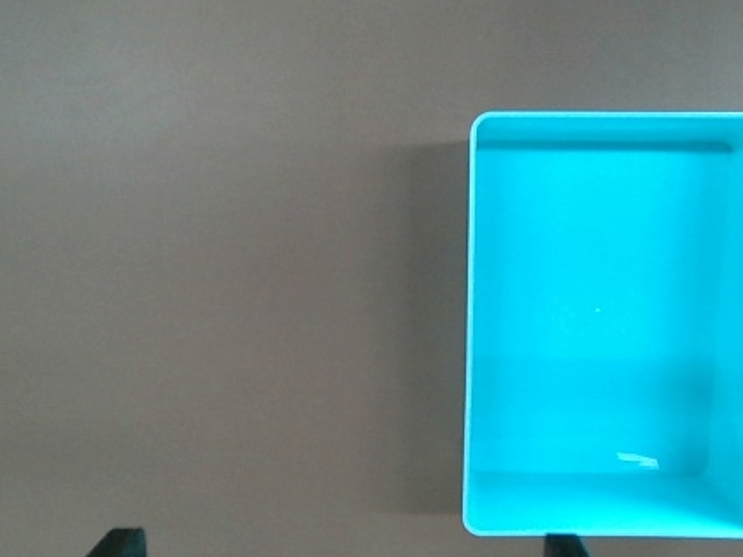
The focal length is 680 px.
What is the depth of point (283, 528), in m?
0.63
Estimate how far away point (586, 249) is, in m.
0.59
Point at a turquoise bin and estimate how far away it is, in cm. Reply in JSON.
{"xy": [631, 288], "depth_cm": 59.3}
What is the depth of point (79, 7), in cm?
56.9
